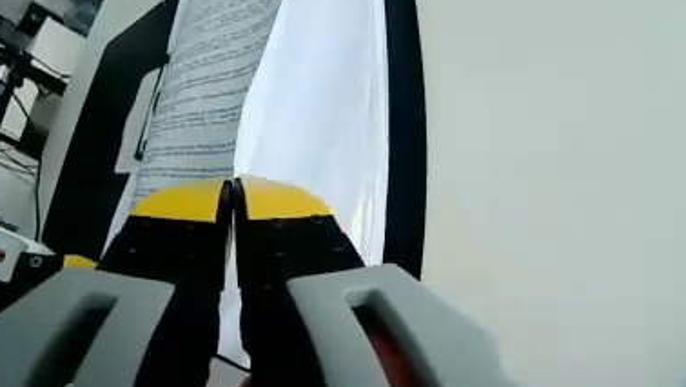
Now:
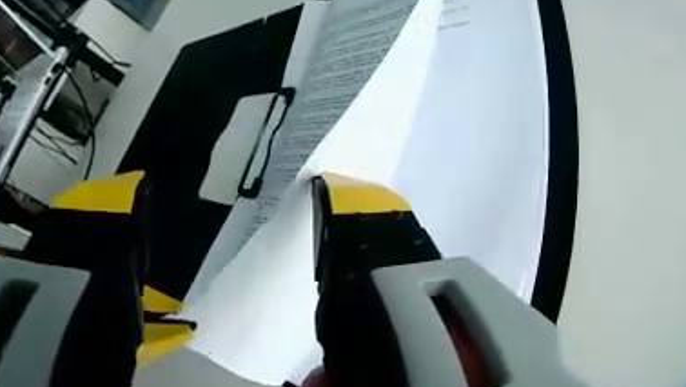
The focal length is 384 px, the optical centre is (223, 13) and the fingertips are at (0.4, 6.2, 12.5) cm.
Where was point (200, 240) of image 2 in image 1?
[107, 210]
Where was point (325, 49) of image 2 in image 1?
[192, 5]
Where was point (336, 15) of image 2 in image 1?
out of view
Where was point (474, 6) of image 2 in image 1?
out of view
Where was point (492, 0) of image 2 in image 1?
out of view
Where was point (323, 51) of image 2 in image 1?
[191, 7]
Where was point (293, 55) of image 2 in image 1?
[174, 22]
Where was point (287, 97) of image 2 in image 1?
[168, 60]
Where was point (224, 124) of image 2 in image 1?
[131, 103]
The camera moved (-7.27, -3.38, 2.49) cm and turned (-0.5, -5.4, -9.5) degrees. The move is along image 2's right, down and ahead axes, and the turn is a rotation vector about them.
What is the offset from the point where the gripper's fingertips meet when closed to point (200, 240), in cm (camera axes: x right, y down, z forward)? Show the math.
Match in image 1: (107, 210)
Lens distortion: too large to triangulate
Depth ≈ 27.3 cm
Right of the camera ≈ -1.9 cm
Down from the camera ≈ 18.4 cm
From the fingertips = (right, down, depth) − fingertips = (-1.9, 18.4, 27.3) − (0.4, 6.2, 12.5) = (-2.3, 12.2, 14.8) cm
If I closed now, would that point be between the fingertips? no
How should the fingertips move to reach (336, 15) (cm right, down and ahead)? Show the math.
Match in image 1: out of view, so can't triangulate
Depth ≈ 32.5 cm
Right of the camera ≈ 9.8 cm
Down from the camera ≈ 0.1 cm
From the fingertips = (right, down, depth) − fingertips = (9.8, 0.1, 32.5) − (0.4, 6.2, 12.5) = (9.4, -6.1, 20.0) cm
If I closed now, would that point be between the fingertips? no
